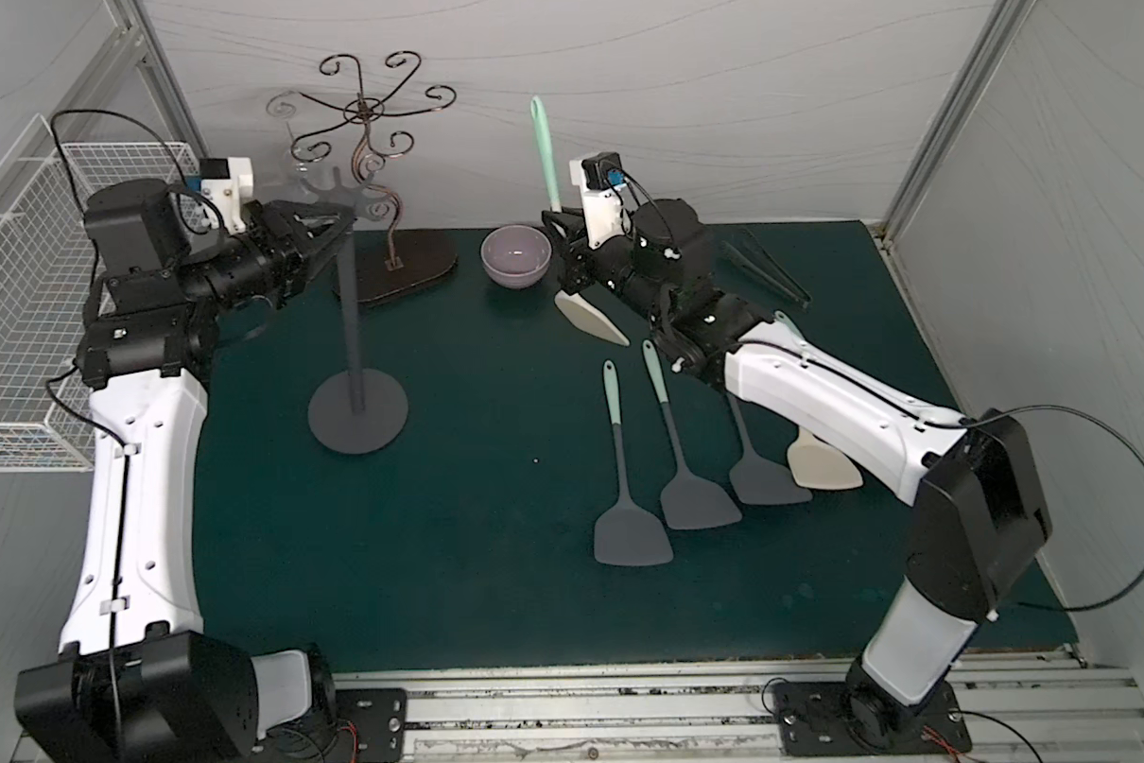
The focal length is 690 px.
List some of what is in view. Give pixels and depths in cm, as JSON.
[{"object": "clear wine glass", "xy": [283, 105], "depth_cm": 93.7}, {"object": "metal kitchen tongs", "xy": [804, 298], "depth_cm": 114.3}]
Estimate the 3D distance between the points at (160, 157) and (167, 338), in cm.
18.5
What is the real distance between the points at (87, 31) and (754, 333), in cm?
86.5
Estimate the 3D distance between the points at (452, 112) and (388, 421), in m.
0.438
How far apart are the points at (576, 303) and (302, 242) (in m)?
0.329
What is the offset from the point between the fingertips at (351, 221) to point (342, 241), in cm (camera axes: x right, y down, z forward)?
-0.9, 2.0, 0.1
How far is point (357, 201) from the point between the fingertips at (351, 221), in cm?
2.3
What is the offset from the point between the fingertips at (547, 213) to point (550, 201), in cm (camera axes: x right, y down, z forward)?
0.3, -1.0, -2.2
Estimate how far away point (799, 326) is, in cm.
110.1
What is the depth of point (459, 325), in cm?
120.4
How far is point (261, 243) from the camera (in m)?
0.607
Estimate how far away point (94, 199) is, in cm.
53.1
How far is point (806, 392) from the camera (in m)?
0.552
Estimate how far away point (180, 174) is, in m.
0.613
